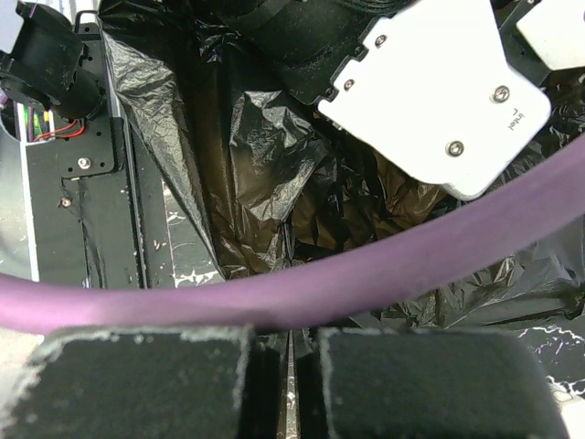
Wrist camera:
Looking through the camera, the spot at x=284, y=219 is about 15.1 cm away.
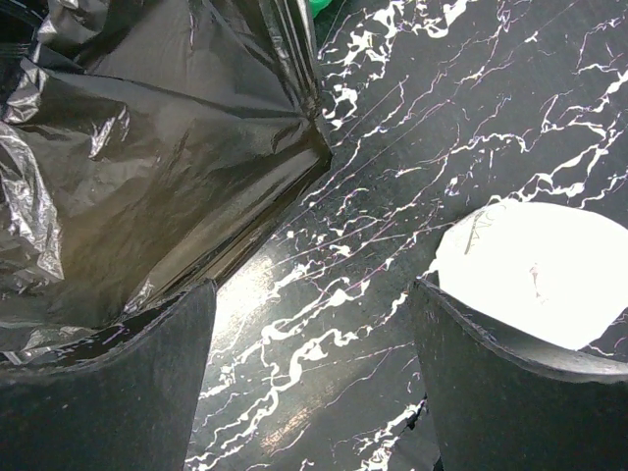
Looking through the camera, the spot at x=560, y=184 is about 39.7 cm away.
